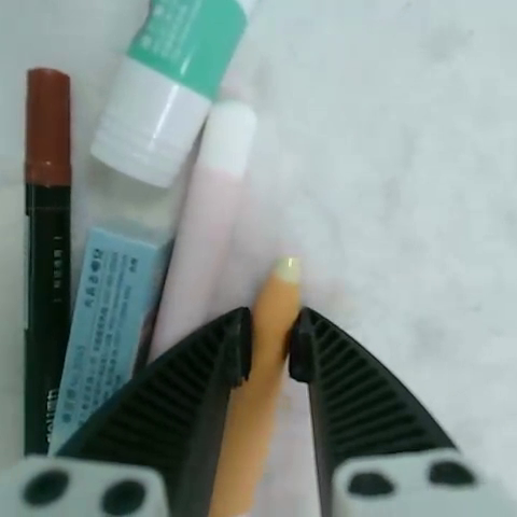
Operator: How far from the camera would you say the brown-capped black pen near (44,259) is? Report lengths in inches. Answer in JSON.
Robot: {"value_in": 5.2}
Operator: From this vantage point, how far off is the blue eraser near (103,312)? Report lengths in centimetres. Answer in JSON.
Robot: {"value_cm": 12.9}
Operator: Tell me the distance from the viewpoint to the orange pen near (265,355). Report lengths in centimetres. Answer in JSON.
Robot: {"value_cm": 13.2}
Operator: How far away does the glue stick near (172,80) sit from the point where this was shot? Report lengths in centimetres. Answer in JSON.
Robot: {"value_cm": 11.6}
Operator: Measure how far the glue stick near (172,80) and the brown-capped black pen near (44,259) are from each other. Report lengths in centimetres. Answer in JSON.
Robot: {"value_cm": 5.9}
